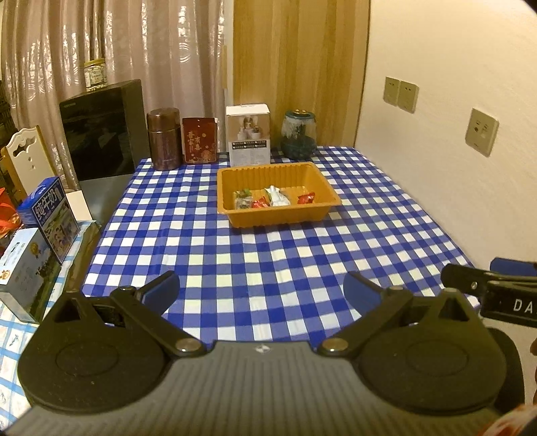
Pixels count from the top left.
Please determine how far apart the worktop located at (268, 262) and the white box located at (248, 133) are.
Close to 44.2 cm.
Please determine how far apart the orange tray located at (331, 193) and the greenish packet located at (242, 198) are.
Close to 23.2 cm.
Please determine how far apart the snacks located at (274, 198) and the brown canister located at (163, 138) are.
Close to 41.0 cm.
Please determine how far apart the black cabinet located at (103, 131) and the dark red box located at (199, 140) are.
Close to 45.1 cm.
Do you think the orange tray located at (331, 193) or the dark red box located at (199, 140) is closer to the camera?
That's the orange tray.
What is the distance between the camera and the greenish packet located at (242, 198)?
Close to 66.3 cm.
